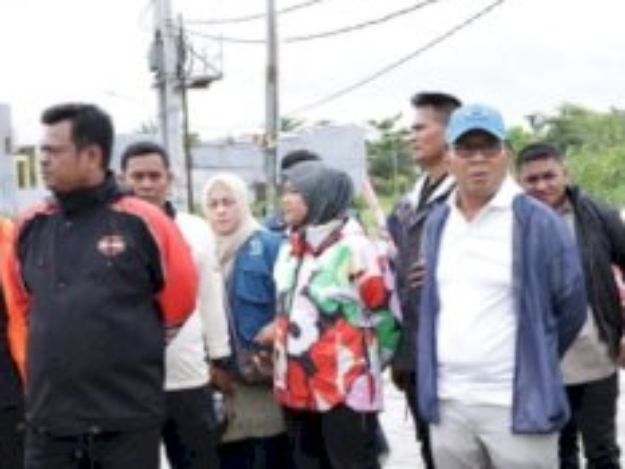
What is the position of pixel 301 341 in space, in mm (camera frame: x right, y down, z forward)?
(-45, 467, 5264)

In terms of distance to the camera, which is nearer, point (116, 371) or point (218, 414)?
point (116, 371)

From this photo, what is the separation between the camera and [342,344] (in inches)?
204

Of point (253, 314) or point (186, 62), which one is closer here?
point (253, 314)

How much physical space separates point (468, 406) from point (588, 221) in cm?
184

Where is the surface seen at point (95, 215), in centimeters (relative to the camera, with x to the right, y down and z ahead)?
(-76, -6, 430)

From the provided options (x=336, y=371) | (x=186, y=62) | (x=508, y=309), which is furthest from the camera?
(x=186, y=62)

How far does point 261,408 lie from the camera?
5781mm

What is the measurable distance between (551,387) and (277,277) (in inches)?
70.9

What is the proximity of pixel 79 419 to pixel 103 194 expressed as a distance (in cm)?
79

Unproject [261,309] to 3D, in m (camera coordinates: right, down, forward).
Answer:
(-0.24, 0.36, 5.74)

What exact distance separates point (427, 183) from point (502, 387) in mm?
1469

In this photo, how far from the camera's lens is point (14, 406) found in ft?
17.5

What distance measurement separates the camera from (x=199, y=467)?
18.1ft

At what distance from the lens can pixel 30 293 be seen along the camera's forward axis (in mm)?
4358

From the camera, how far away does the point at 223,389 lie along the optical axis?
5743 mm

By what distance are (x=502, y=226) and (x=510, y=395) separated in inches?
22.5

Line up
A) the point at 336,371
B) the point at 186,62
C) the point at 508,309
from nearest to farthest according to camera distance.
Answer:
the point at 508,309, the point at 336,371, the point at 186,62

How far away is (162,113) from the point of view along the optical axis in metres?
16.5

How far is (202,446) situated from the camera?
547cm

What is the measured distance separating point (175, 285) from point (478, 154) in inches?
46.5

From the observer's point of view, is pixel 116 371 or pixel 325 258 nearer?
pixel 116 371

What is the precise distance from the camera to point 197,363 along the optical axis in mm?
5437
